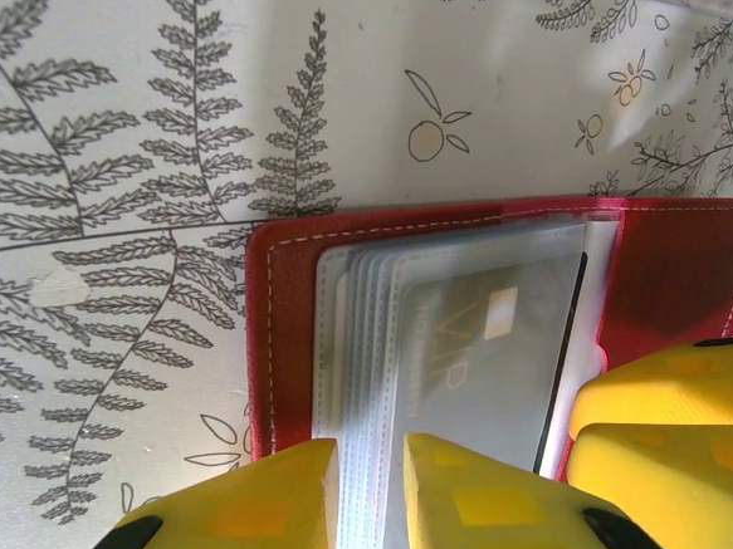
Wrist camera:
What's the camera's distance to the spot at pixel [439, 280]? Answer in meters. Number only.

0.091

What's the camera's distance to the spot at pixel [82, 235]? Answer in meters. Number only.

0.070

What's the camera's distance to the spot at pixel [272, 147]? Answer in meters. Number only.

0.080

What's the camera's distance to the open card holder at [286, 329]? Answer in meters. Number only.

0.087

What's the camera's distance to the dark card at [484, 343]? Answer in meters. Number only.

0.105

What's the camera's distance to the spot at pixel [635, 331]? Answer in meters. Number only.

0.148

